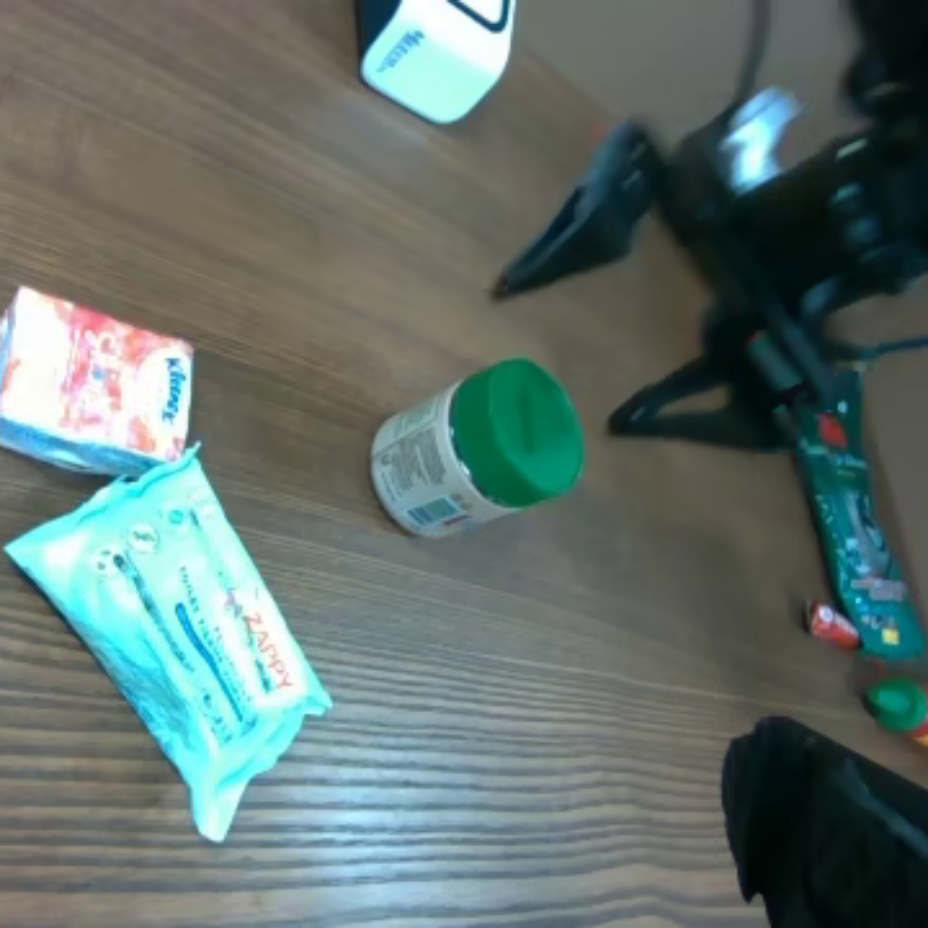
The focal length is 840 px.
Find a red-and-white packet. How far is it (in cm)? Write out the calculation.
Location: (88, 382)
Edge pixels: (64, 468), (113, 321)
Size in the image = √((113 − 64)² + (468 − 321)²) = 155 px
True size ≈ 5.8 cm
Distance from the camera = focal length × true size ÷ size in the image = 840 × 5.8 ÷ 155 = 31.4 cm
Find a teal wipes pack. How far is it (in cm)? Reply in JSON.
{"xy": [174, 632], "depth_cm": 29.3}
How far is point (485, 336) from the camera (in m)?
0.521
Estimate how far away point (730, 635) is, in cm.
59.2
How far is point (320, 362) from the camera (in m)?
0.422
